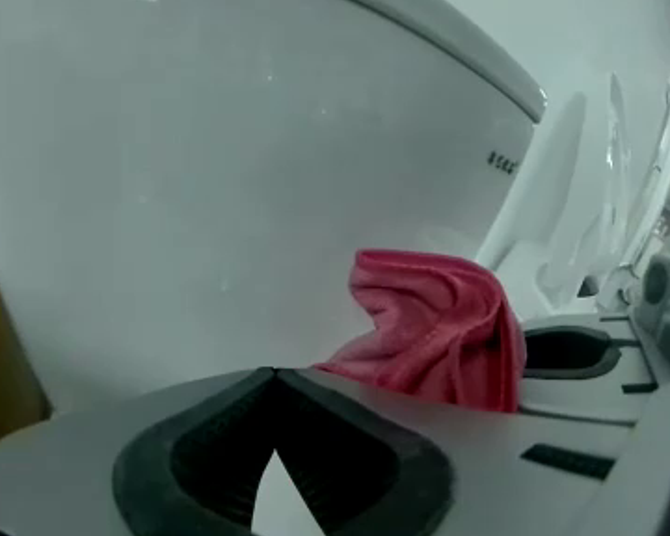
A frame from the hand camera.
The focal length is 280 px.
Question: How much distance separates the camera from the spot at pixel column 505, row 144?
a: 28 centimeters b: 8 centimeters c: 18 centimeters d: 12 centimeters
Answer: c

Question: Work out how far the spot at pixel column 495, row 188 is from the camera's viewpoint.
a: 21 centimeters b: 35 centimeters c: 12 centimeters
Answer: a

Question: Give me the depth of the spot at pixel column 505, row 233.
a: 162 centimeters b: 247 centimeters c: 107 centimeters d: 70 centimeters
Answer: d

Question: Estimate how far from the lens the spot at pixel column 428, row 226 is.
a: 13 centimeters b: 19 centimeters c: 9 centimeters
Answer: b

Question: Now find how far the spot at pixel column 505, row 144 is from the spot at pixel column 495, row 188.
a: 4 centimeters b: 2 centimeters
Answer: a

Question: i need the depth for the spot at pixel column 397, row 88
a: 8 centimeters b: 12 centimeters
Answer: b

